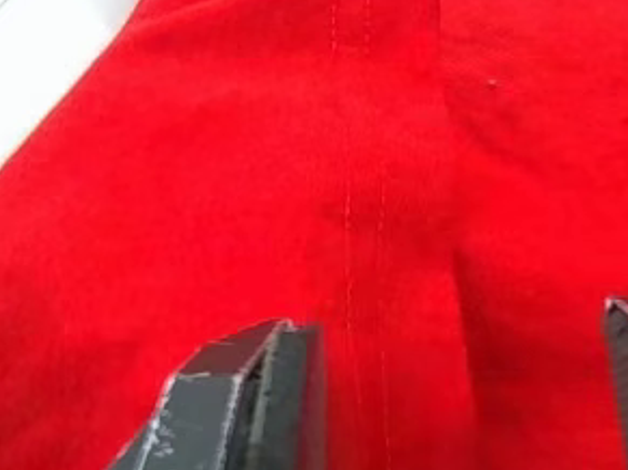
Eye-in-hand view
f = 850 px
In this image, the depth of the spot at pixel column 298, row 151 is roughly 12.9 cm.
From the lens, the spot at pixel column 393, row 80 is about 13.8 cm away.
From where the picture was taken, the spot at pixel column 482, row 195 is about 14.3 cm away.
In camera coordinates, the spot at pixel column 607, row 119 has a depth of 15.7 cm.
The distance between the lens and the spot at pixel column 175, row 46 is 14.6 cm.
